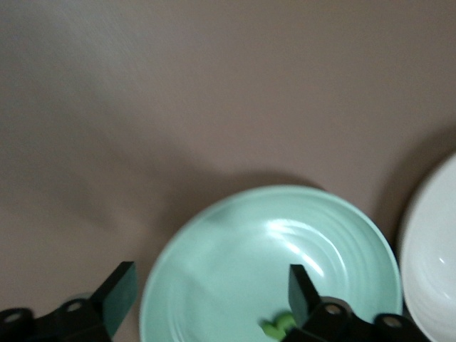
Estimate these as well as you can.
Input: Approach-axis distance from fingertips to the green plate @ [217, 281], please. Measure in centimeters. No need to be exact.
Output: 5
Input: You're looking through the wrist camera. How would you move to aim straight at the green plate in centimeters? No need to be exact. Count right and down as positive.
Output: +0, +3
